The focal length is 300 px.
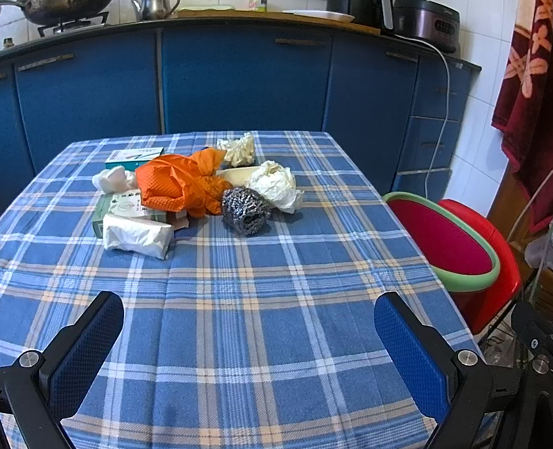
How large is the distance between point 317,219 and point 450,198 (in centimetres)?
126.9

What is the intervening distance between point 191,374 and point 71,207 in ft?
0.944

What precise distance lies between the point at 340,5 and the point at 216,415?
3.923 ft

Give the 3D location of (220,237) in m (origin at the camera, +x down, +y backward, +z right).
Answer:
(0.014, -0.317, -0.060)

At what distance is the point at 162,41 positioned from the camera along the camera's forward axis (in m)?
0.569

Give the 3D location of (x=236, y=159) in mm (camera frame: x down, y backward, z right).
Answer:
(-97, -437, -59)

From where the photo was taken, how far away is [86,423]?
140 millimetres

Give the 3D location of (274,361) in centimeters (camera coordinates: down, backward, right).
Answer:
(10.3, -20.7, 0.0)

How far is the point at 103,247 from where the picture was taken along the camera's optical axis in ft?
0.877

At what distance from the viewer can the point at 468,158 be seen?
1.157 meters

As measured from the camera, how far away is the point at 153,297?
24.1 cm

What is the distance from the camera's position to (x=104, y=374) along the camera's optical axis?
17.4 centimetres

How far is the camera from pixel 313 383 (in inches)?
7.69

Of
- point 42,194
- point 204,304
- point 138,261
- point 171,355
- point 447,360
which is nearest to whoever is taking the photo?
point 447,360

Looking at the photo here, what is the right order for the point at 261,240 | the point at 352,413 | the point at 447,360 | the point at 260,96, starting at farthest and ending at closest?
1. the point at 260,96
2. the point at 261,240
3. the point at 352,413
4. the point at 447,360

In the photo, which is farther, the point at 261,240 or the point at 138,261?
the point at 261,240

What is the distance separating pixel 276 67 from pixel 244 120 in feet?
0.556

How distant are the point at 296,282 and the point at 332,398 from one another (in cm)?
11.6

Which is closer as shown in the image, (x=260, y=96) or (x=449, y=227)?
(x=449, y=227)

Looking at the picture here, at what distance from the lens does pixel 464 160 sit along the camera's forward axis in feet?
3.900

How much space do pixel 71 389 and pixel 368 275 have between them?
0.886 ft

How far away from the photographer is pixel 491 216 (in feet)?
3.382
